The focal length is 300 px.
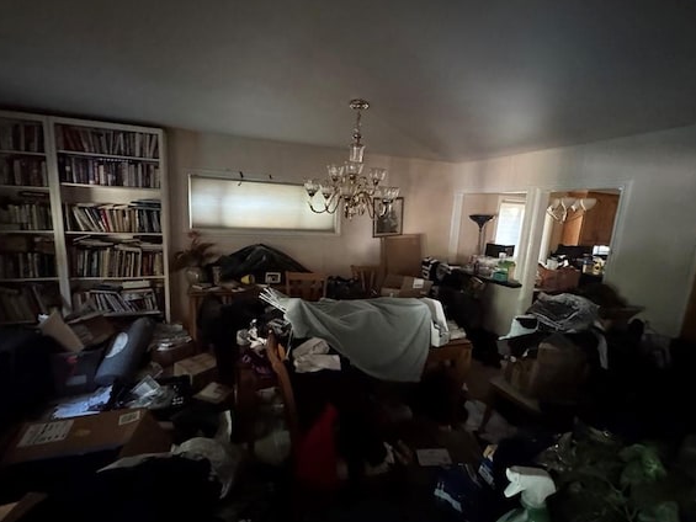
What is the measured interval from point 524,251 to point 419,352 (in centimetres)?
141

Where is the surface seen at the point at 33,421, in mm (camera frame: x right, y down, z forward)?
(-1106, 566, 998)

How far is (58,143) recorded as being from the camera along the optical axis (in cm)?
169

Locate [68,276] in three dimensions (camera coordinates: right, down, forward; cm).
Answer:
(-180, 10, 185)

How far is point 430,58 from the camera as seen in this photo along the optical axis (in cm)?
130

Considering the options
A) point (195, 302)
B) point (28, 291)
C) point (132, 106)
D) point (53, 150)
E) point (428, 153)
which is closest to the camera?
point (28, 291)

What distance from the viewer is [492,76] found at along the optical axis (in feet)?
4.50

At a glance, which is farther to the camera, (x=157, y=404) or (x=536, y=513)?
(x=157, y=404)

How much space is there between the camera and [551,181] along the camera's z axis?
213cm

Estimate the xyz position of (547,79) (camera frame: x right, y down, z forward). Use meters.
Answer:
(0.87, -0.80, 1.33)

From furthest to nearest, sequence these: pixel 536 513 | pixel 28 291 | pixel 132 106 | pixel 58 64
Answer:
pixel 132 106
pixel 58 64
pixel 28 291
pixel 536 513

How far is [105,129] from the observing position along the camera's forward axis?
1964mm

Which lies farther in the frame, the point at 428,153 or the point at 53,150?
the point at 428,153

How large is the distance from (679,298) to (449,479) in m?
1.60

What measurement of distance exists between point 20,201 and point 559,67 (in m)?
2.04

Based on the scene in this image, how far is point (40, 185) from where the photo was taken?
3.64 ft

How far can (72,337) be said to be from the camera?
1.57 meters

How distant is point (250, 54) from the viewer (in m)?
1.33

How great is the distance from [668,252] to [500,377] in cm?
107

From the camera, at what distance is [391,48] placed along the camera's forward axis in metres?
1.25

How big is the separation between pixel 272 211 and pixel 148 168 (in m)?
1.00

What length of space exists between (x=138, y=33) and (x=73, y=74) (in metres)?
0.57

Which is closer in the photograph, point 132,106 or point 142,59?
point 142,59
